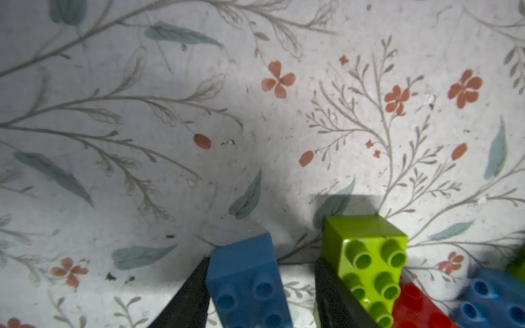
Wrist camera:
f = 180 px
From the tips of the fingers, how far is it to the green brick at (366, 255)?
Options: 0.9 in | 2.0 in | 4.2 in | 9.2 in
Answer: 2.0 in
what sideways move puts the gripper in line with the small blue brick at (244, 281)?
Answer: Left 0.3 in
